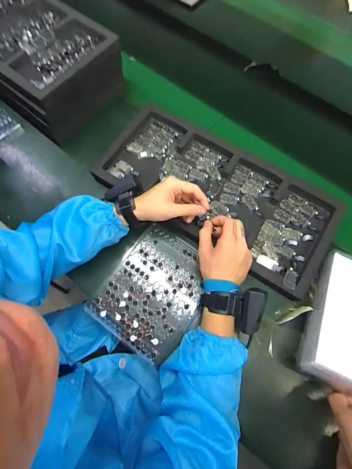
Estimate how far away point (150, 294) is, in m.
0.507
